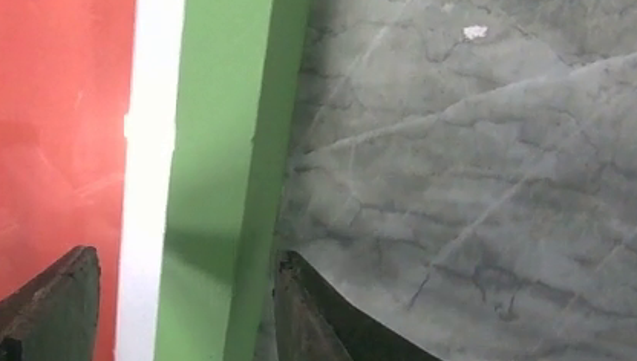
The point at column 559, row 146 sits 13.8 cm from the camera.
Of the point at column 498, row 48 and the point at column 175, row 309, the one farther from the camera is the point at column 175, row 309.
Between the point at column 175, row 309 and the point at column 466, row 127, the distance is 8.4 cm.
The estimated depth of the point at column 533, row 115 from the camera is 13.8 cm.
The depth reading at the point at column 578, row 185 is 13.9 cm.
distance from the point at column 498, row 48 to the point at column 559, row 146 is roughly 2.2 cm
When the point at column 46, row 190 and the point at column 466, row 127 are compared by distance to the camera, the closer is the point at column 466, row 127.
